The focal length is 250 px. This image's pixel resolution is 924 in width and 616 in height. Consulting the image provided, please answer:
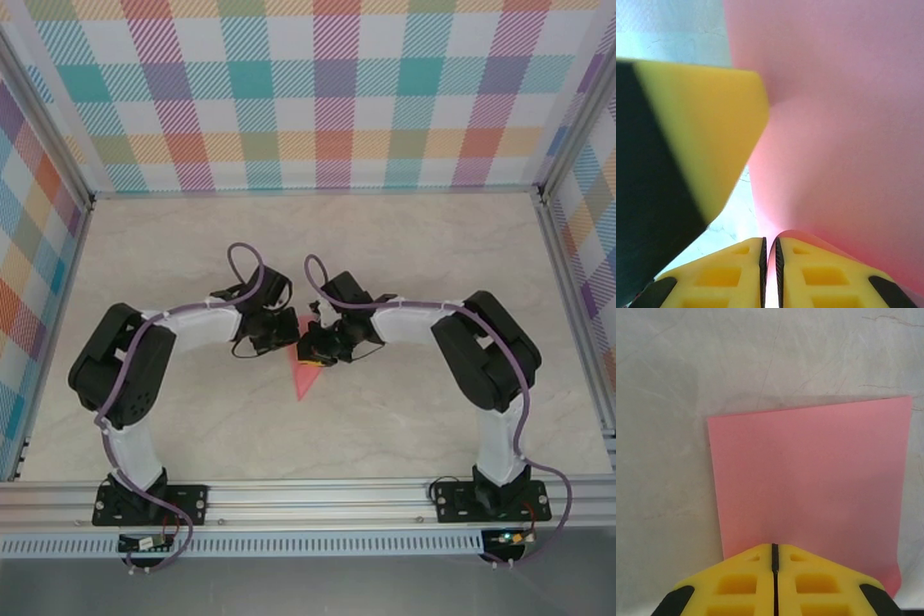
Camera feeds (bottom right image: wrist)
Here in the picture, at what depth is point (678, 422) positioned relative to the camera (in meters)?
0.076

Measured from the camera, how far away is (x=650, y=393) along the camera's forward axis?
0.235 feet

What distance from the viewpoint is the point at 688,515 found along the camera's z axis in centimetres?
8.4

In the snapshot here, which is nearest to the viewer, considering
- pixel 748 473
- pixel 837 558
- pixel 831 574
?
pixel 831 574

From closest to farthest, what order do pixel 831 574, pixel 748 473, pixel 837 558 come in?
pixel 831 574 → pixel 748 473 → pixel 837 558

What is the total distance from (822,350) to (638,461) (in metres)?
0.073

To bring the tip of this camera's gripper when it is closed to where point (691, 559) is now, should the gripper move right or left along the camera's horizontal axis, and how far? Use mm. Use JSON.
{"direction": "left", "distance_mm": 30}

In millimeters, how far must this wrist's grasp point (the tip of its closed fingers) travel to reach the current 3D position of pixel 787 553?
14

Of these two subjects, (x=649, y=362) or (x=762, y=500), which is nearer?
(x=649, y=362)

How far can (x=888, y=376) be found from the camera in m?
0.107

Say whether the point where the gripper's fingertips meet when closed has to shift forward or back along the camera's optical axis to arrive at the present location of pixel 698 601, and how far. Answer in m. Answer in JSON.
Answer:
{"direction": "back", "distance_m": 0.036}

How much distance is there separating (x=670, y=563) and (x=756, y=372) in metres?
0.070

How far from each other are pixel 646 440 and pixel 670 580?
0.049 meters

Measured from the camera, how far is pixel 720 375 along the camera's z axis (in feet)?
0.257

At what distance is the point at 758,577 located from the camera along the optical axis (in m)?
0.066

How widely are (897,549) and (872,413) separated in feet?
0.266

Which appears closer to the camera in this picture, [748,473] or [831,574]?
[831,574]

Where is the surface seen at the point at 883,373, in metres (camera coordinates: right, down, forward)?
(0.048, -0.037, 0.106)

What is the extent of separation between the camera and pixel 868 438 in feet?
0.361

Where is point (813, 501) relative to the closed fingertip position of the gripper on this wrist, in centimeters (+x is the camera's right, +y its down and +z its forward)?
(1.6, -1.9, 1.2)

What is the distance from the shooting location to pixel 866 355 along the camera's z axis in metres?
0.100

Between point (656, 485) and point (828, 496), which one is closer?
point (656, 485)

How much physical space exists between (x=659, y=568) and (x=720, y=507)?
29mm

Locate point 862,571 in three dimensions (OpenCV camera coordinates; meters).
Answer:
(0.048, 0.057, 0.130)

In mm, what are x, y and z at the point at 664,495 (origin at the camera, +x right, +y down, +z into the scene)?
(-33, 10, 79)

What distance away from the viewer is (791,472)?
9.7 cm

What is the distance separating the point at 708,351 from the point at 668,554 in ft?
0.218
